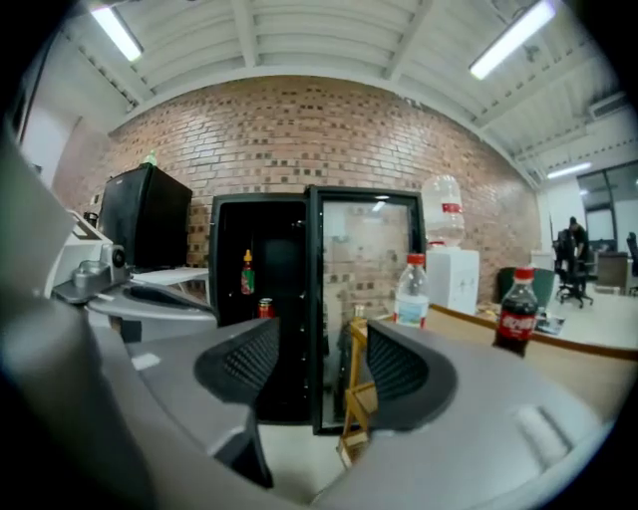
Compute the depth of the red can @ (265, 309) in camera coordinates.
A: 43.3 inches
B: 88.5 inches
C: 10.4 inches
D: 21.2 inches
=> D: 21.2 inches
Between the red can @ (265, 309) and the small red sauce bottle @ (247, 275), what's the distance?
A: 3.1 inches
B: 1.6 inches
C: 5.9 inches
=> C: 5.9 inches
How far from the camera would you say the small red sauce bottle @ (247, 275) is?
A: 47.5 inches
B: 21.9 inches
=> B: 21.9 inches
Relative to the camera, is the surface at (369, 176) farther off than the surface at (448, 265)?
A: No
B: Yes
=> B: Yes
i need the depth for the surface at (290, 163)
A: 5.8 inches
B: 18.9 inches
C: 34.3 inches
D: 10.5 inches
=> C: 34.3 inches
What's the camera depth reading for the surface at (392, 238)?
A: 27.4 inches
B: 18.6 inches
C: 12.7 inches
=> B: 18.6 inches
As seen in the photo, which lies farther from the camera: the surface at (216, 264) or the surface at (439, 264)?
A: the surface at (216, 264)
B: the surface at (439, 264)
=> B: the surface at (439, 264)
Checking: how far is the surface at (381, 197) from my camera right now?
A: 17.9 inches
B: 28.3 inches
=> A: 17.9 inches
